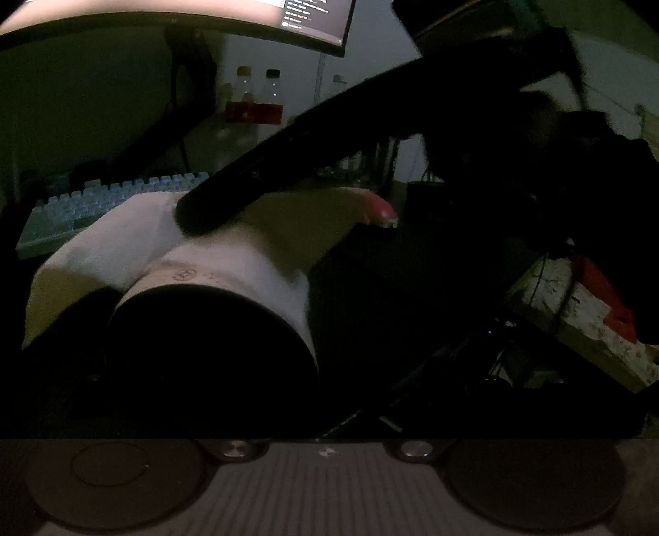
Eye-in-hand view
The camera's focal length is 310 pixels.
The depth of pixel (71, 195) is 0.339 m.
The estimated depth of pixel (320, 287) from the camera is 0.282 m.
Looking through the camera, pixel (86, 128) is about 0.439 m away.
